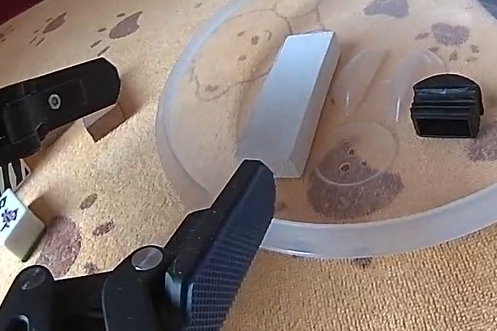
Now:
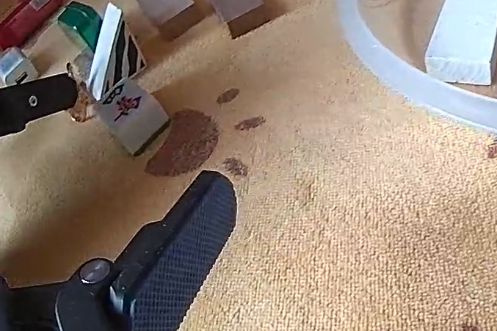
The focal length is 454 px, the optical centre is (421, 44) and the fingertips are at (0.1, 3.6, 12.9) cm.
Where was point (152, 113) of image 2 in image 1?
[29, 224]
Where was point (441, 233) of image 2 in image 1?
out of view
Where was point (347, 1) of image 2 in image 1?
[168, 103]
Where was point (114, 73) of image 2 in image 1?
[4, 182]
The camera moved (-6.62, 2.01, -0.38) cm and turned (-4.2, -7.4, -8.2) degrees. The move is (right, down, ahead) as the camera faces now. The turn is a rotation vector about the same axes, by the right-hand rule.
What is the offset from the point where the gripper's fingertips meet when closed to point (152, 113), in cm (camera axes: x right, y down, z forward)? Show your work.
In image 1: (29, 224)
Lens distortion: too large to triangulate
Depth by eye ~ 19.9 cm
Right of the camera ~ -13.6 cm
Down from the camera ~ 3.5 cm
Offset = (right, down, depth) - fingertips = (-13.6, 3.5, 19.9) - (0.1, 3.6, 12.9) = (-13.7, -0.1, 7.0) cm
Would closing now pinch that exact spot? no
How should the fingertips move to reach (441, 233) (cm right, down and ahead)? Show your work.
In image 1: out of view, so can't triangulate
Depth by eye ~ 15.0 cm
Right of the camera ~ 0.7 cm
Down from the camera ~ 6.7 cm
Offset = (right, down, depth) - fingertips = (0.7, 6.7, 15.0) - (0.1, 3.6, 12.9) = (0.6, 3.1, 2.1) cm
Would closing now pinch that exact spot? no
